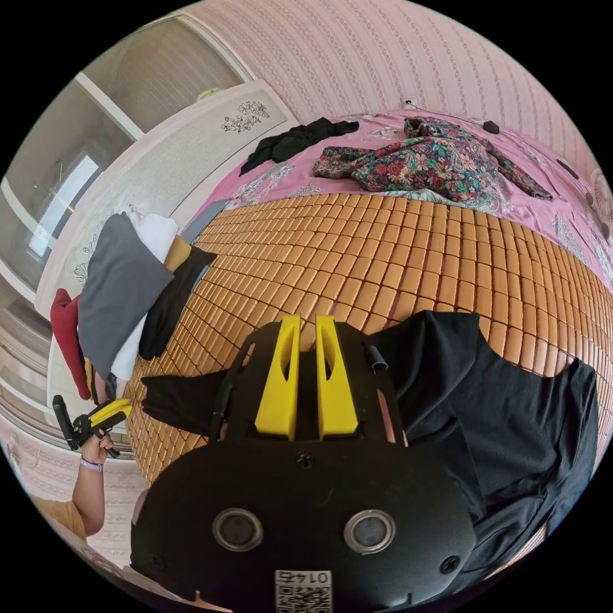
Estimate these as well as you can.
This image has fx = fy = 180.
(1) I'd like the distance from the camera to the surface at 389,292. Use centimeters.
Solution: 20.6
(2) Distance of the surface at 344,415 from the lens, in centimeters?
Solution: 5.8
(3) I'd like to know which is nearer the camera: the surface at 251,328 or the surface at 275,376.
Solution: surface at 275,376
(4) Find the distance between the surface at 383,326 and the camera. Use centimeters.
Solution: 19.1
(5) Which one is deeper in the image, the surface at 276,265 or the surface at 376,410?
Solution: surface at 276,265
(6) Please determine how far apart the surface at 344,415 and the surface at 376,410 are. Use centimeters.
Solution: 1.3
